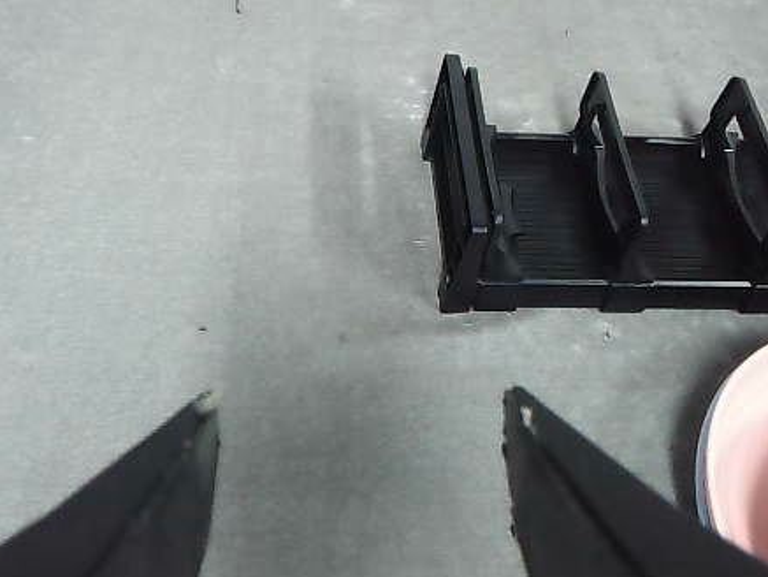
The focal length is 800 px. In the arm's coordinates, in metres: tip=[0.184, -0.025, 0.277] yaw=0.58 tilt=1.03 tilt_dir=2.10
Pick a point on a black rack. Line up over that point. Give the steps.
Black rack: pixel (593, 215)
Where the gripper would land: below the image
Gap right in the image ≈ 0.154 m
Gap up in the image ≈ 0.240 m
Image right, in the arm's axes = (cos(yaw), sin(yaw)) = (cos(0.58), sin(0.58)) = (0.836, 0.548)
Image up, in the arm's axes = (-sin(yaw), cos(yaw)) = (-0.548, 0.836)
Move = gap right · image right + gap up · image up = 0.154 · (0.836, 0.548) + 0.240 · (-0.548, 0.836) = (-0.003, 0.285) m
Target = tip + move = (0.184, -0.025) + (-0.003, 0.285) = (0.181, 0.260) m
Distance to move = √((-0.003)² + 0.285²) = 0.285 m
Lined up before the move (within 0.02 m)? 0.285 ≥ 0.02, so no
